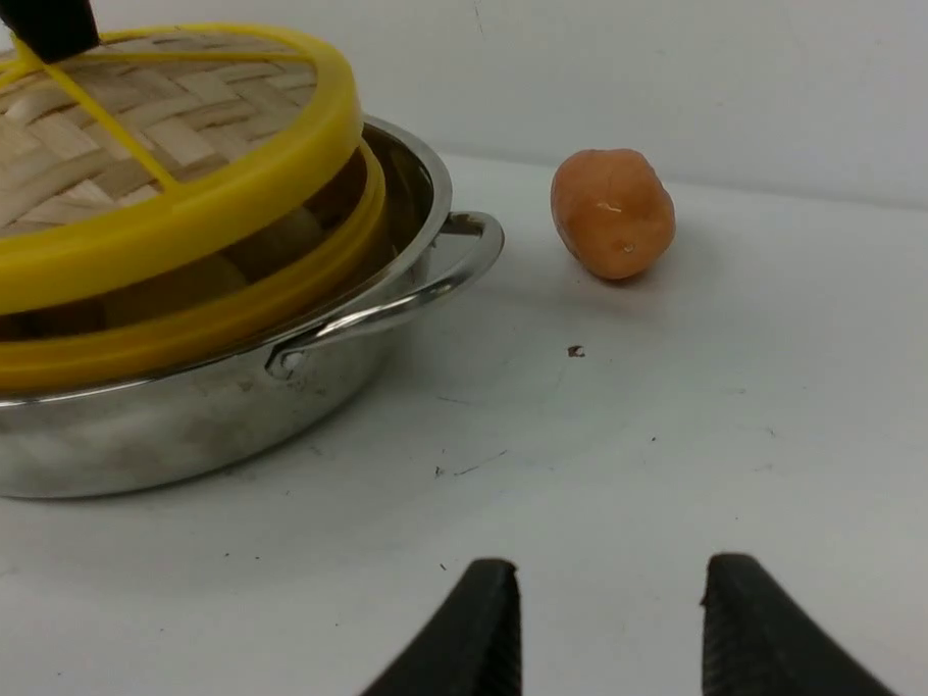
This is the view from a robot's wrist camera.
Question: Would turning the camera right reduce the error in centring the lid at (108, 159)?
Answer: No

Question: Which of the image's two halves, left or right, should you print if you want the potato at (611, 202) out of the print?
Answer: Left

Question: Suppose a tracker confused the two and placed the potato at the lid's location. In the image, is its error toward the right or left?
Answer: Left

